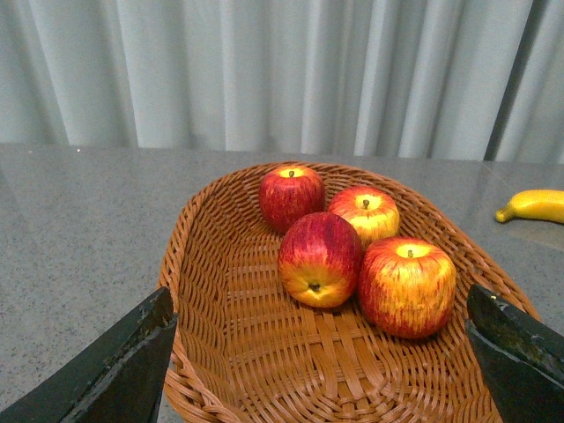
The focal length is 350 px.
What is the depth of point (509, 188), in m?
0.544
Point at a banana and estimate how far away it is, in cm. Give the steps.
Position in the image: (543, 204)
Edges: (529, 190), (529, 218)
Size in pixels = 218 − 190 = 28 px
Actual size ≈ 3.6 cm
Distance from the camera = focal length × actual size ÷ size in pixels = 350 × 3.6 ÷ 28 = 45.0 cm
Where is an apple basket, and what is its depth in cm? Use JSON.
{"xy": [259, 356], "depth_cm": 24.5}
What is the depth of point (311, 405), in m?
0.213
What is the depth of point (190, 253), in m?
0.280
